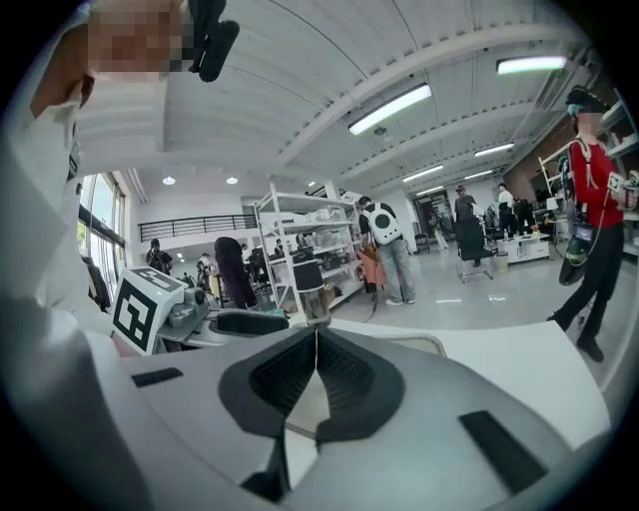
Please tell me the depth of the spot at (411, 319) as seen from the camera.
Maybe 155.7 cm.
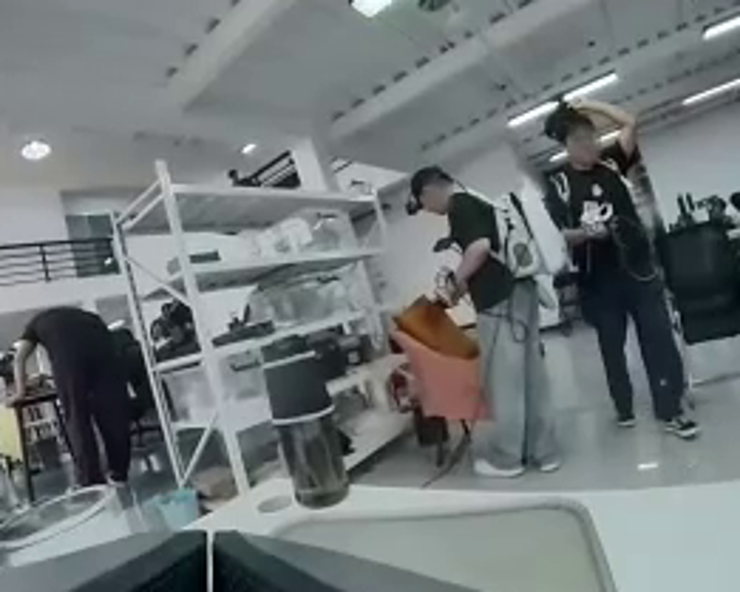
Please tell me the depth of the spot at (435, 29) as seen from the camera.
Maybe 333.9 cm.
